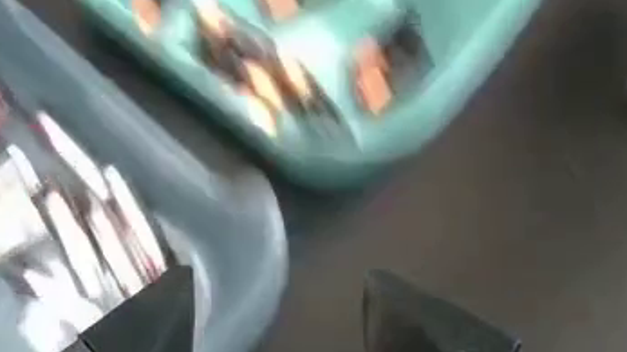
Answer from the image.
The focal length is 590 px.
Estimate depth: the spot at (508, 188).
A) 21.1 cm
B) 31.5 cm
B
At what distance from the camera does the spot at (618, 186) appear?
A) 33.0 cm
B) 51.5 cm
C) 124.9 cm
D) 80.2 cm
A
distance camera the spot at (315, 204)
A) 42.7 cm
B) 13.2 cm
C) 28.9 cm
D) 19.5 cm
C
Which has the larger depth value, the spot at (458, 347) or the spot at (177, 203)?
A) the spot at (177, 203)
B) the spot at (458, 347)
A
What's the as-the-crow-flies distance from the spot at (177, 203) to the spot at (98, 309)?
A) 11.3 cm
B) 5.8 cm
C) 3.0 cm
B
